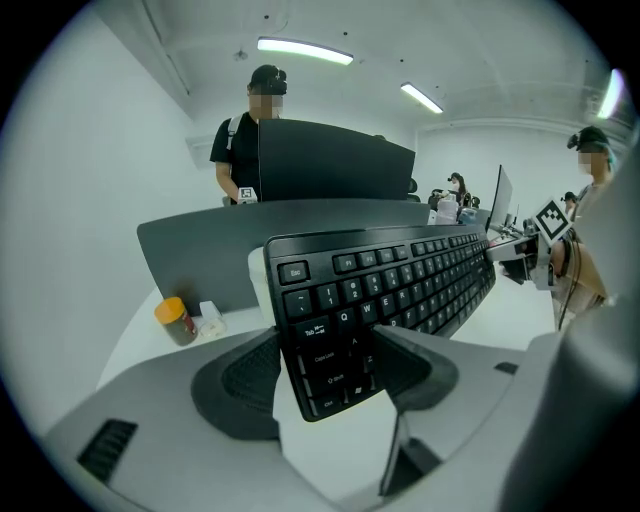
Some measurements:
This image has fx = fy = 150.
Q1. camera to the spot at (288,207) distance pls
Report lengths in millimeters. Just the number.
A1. 286

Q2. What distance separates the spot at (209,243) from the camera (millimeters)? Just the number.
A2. 251

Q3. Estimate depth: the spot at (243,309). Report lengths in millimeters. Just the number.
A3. 345

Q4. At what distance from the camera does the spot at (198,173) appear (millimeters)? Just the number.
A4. 2149

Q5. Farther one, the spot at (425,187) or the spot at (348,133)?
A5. spot at (425,187)

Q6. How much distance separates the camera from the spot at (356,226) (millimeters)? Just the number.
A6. 367

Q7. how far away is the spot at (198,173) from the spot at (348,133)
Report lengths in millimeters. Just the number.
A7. 3190

